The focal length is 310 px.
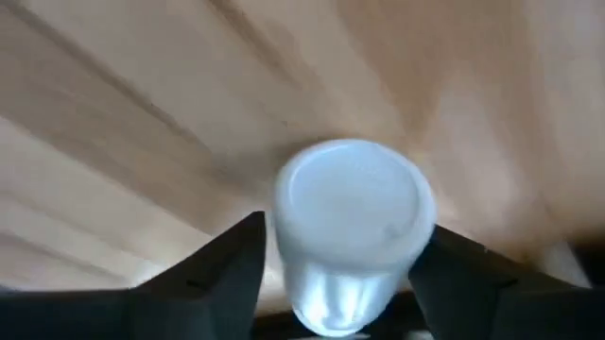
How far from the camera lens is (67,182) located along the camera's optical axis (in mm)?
121

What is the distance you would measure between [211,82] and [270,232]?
0.257ft

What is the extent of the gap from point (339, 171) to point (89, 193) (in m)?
0.11

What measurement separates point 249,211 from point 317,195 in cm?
5.7

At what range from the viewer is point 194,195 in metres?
0.12

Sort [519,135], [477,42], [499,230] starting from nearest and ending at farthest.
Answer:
[477,42] → [519,135] → [499,230]

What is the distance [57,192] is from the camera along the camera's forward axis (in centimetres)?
12.7

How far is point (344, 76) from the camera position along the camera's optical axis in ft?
0.27

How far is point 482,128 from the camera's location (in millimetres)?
93

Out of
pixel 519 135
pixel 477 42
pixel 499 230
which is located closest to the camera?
pixel 477 42

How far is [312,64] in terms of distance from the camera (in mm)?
79

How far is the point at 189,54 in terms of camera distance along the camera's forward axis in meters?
0.08

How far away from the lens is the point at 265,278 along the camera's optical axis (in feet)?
0.58

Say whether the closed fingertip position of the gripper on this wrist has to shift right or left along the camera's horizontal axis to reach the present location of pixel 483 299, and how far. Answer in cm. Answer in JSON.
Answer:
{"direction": "right", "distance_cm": 2.6}

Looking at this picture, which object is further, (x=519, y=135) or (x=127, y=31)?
(x=519, y=135)

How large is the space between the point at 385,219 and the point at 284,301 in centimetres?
15.4

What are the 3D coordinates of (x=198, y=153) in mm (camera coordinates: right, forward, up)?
(-38, 105, 6)

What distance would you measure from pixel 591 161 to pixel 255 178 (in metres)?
0.11

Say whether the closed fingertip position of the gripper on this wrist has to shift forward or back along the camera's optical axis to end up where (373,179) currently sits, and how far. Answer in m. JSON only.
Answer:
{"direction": "back", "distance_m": 0.028}

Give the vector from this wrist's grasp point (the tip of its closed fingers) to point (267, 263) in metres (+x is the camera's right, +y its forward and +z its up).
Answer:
(-0.033, 0.053, -0.031)

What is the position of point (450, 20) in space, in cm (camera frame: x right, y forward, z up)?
(3.2, 7.0, 3.4)

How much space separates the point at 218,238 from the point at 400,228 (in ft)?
0.16

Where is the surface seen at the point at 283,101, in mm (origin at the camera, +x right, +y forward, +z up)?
(-7, 88, 20)

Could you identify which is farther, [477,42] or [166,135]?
[166,135]

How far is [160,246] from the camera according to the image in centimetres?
15.8

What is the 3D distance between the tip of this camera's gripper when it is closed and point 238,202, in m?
0.04

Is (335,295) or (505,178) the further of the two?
(505,178)
